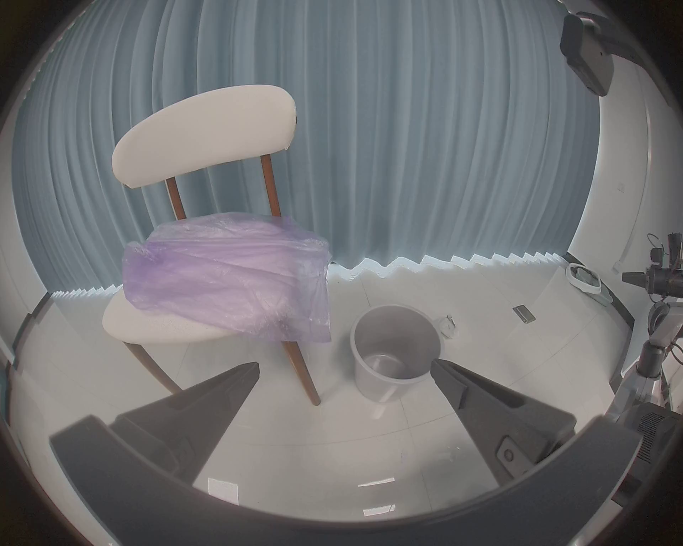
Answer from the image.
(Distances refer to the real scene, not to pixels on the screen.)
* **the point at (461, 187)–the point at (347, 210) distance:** 64 cm
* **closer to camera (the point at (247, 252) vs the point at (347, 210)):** the point at (247, 252)
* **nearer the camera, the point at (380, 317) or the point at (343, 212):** the point at (380, 317)
